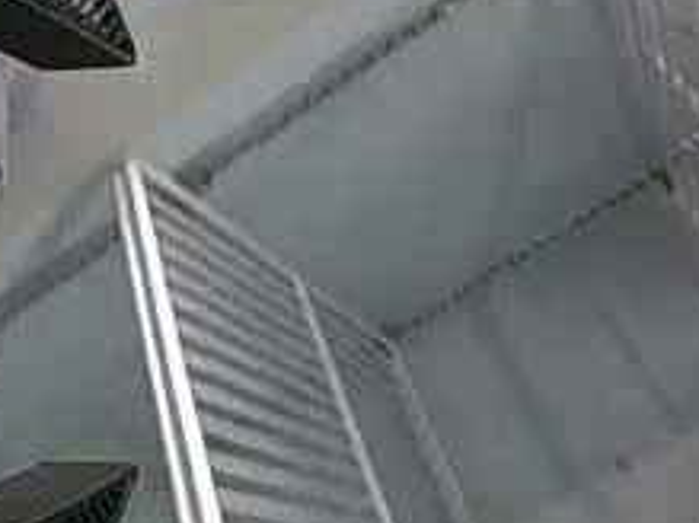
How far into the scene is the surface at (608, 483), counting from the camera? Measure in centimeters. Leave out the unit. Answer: 50
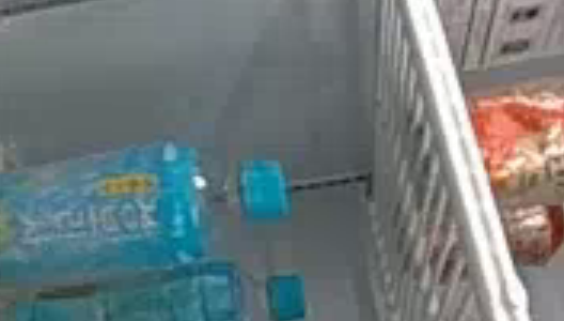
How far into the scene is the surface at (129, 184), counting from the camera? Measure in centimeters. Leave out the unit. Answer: 35
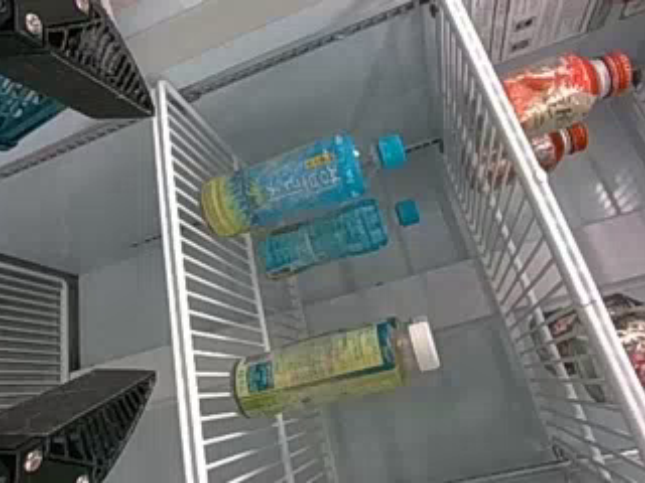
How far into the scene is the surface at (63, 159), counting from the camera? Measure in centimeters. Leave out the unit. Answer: 53
